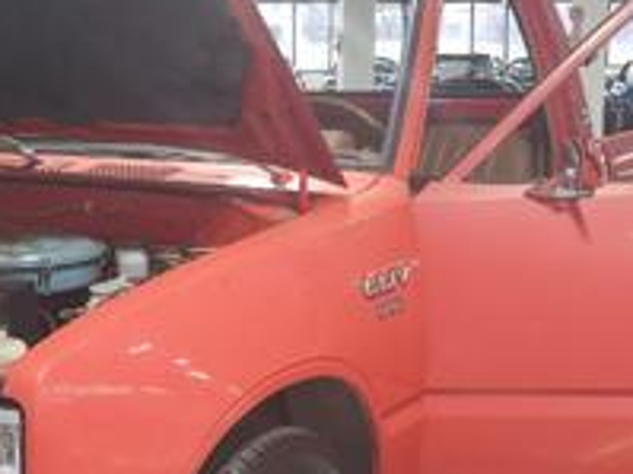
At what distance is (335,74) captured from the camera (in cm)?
436

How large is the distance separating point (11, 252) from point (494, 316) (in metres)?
1.10

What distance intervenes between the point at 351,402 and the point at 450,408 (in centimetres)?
35

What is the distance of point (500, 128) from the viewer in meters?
3.02

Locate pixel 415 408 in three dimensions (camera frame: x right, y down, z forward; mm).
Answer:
(218, 386, 3059)

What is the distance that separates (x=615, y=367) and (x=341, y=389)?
69cm

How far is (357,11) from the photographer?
739 centimetres

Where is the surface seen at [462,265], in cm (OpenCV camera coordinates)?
(32, 7, 309)

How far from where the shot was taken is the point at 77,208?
3248 mm

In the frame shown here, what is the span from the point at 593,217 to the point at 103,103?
1.13 m

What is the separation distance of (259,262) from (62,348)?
1.72 feet

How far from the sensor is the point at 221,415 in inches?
91.1

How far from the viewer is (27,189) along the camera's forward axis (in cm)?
331

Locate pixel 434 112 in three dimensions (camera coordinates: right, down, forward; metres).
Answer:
(0.40, -0.43, 4.74)

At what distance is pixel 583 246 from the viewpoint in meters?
3.08

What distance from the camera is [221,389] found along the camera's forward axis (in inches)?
91.1

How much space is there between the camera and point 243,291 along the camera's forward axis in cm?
241

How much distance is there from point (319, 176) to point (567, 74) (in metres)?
0.65
